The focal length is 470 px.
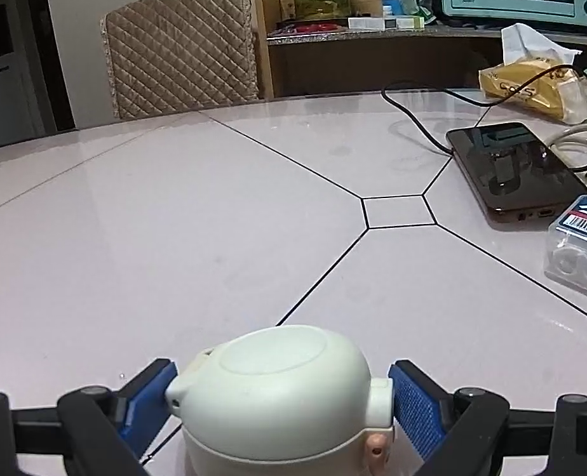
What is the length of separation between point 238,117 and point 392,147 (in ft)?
0.750

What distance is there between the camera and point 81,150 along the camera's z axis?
21.71 inches

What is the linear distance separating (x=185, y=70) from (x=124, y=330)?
1.125 meters

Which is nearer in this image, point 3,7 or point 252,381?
point 252,381

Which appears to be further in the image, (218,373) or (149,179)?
(149,179)

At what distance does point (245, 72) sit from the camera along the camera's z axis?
3.965 feet

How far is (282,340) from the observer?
132mm

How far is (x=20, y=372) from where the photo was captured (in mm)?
207

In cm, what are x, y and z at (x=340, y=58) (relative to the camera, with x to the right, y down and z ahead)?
(12.2, -46.8, 117.0)

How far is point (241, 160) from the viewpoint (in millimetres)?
434

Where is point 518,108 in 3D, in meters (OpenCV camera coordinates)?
(0.275, -0.161, 0.521)

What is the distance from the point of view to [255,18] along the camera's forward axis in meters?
1.169

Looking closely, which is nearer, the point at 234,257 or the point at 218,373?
the point at 218,373

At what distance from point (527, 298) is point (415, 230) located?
90 mm

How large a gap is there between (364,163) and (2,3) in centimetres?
325.0

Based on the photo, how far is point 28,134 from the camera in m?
2.829

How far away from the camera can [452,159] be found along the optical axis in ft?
1.272

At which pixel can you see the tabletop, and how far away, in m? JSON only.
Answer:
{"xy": [216, 222], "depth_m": 0.329}

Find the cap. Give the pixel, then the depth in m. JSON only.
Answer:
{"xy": [280, 400], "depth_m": 0.110}
